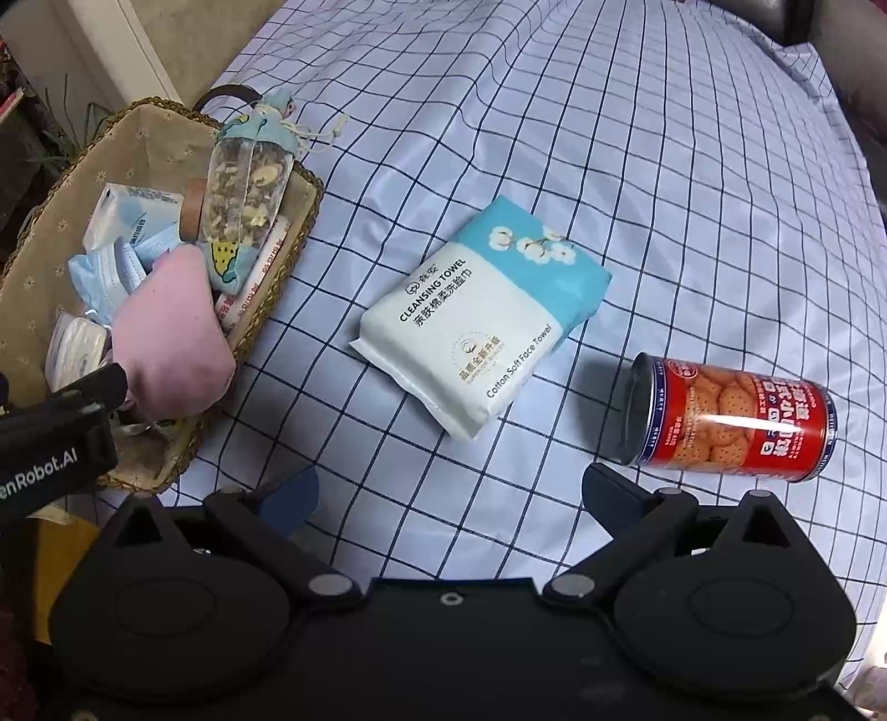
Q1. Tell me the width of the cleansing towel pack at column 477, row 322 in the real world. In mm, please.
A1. I'd put it at 96 millimetres.

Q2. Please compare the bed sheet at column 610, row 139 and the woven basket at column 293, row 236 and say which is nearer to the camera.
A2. The woven basket sits closer.

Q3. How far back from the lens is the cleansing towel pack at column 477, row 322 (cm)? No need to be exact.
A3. I'd estimate 25 centimetres.

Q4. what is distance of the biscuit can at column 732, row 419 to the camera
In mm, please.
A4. Its depth is about 206 millimetres.

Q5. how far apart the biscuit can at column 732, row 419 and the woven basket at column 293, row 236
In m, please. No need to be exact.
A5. About 0.29 metres, straight-line.

